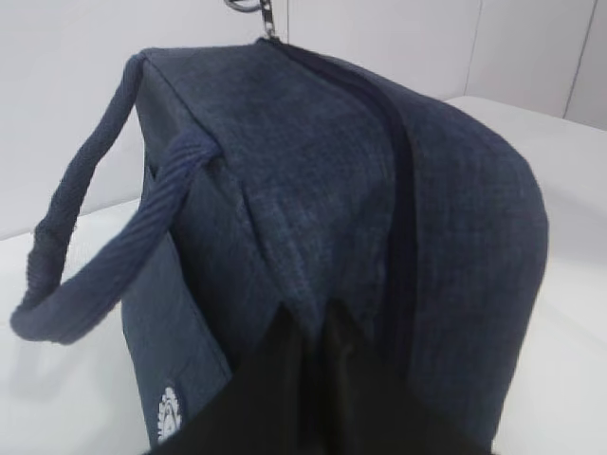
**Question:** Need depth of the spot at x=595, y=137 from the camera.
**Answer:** 61.2 cm.

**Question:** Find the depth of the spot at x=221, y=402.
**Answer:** 7.4 cm.

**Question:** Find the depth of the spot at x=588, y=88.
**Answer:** 76.2 cm.

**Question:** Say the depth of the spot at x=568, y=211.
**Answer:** 43.8 cm.

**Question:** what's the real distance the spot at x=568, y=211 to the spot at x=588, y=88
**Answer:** 43.7 cm.

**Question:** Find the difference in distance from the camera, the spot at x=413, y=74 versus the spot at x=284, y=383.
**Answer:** 60.1 cm.

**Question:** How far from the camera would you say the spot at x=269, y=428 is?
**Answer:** 6.7 cm.

